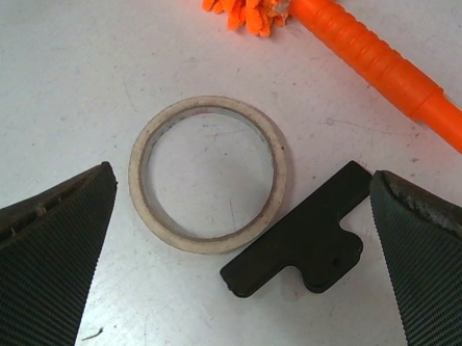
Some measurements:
hmm, the orange handle... left of my hand or right?
right
